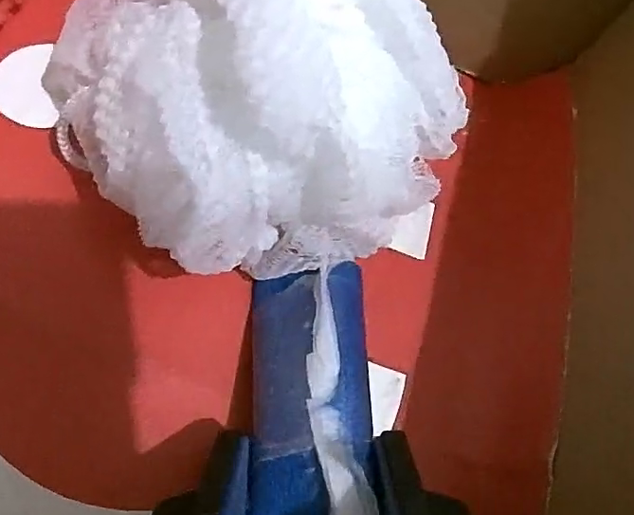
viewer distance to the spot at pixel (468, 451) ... 0.129 meters
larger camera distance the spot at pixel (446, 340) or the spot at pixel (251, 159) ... The spot at pixel (446, 340)
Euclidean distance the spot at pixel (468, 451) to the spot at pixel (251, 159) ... 0.083 meters
